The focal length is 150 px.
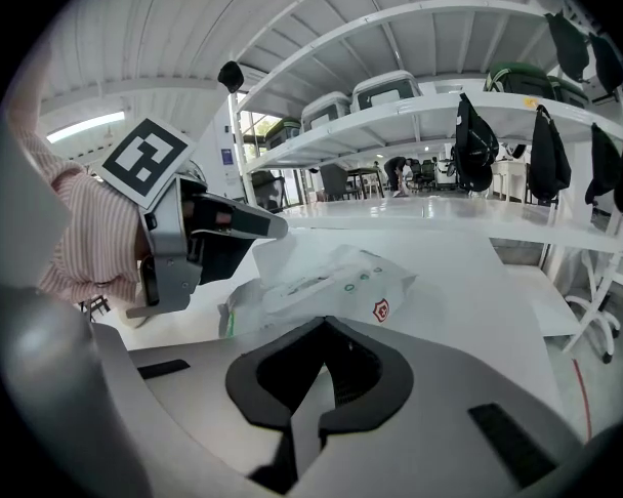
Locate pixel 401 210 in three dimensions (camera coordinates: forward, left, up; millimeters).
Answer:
(583, -380, 163)

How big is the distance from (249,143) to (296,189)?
82.29 inches

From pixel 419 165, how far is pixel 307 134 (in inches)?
187.76

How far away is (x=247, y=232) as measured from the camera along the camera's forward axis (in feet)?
0.464

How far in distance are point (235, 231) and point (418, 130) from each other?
2.841 feet

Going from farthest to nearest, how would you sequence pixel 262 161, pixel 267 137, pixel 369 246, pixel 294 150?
1. pixel 267 137
2. pixel 262 161
3. pixel 294 150
4. pixel 369 246

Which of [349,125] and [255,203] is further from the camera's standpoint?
[255,203]

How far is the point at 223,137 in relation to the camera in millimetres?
3373

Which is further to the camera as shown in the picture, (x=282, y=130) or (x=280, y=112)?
(x=280, y=112)

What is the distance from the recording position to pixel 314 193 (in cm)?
522.0

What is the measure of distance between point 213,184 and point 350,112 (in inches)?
161.01

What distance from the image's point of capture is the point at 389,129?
0.552m

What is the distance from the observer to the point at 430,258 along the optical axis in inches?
8.11

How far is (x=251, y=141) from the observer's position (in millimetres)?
4070

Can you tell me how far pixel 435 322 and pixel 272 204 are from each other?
5.708 ft

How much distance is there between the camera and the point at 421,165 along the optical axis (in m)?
3.538

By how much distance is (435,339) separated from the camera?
94 millimetres

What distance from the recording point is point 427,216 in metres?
0.441

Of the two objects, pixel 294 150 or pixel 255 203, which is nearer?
pixel 294 150

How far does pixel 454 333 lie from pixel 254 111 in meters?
1.344

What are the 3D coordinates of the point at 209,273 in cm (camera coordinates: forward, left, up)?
(16.2, 11.7, -2.8)

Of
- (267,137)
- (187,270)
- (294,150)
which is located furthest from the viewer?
(267,137)

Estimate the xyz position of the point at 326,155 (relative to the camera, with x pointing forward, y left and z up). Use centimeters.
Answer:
(99.4, -9.7, 67.1)
